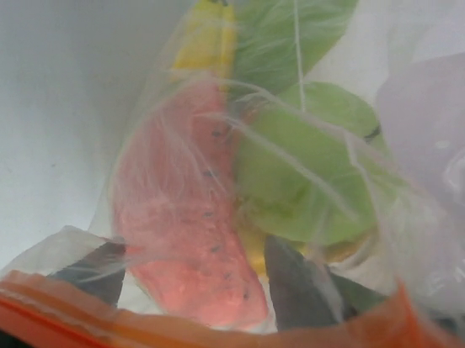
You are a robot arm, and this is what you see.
How far is the fingertip position from the yellow banana at x=200, y=38? Round it. Spell it out.
Answer: Thirteen centimetres.
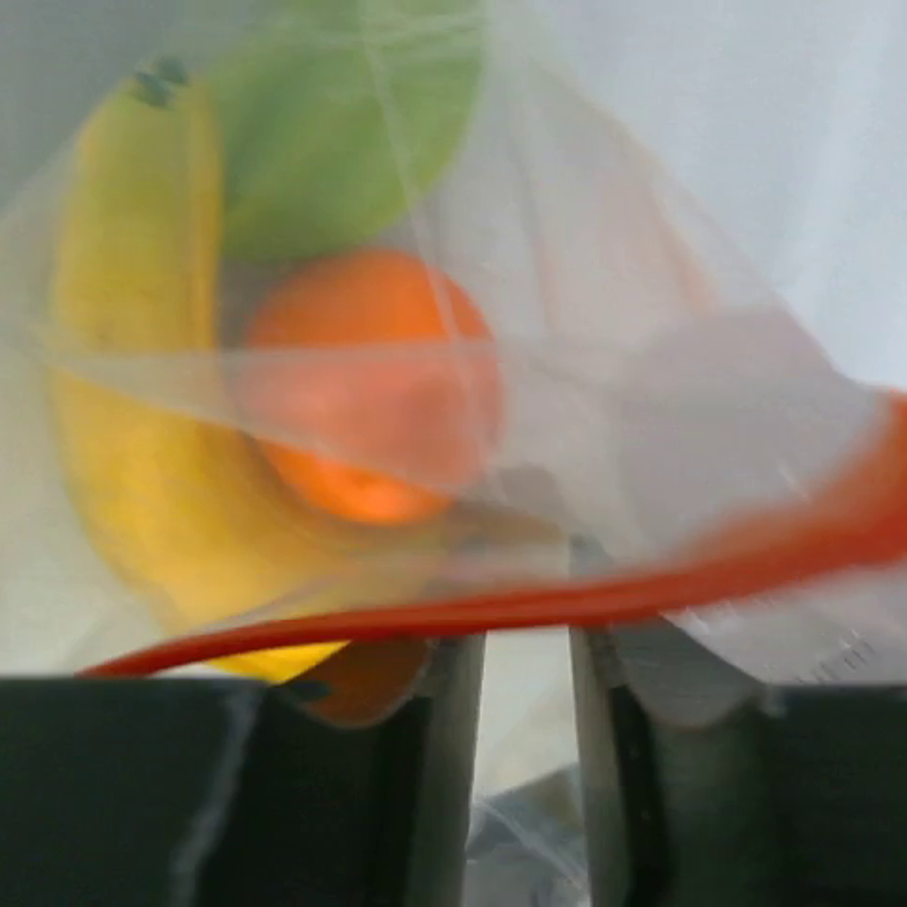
How far is the fingertip position from the round green fruit? Round it. Spell it out.
Answer: Sixteen centimetres.
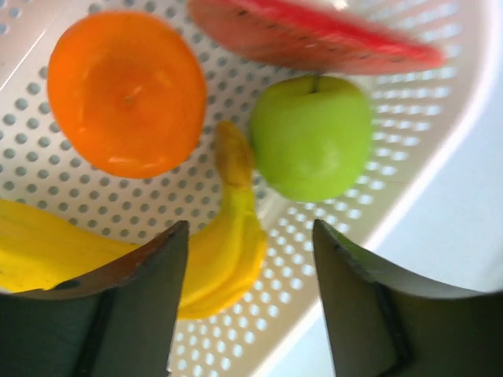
How far is the fingertip position from the red slice at x=315, y=34? Round it. Spell it out.
Answer: Ten centimetres.
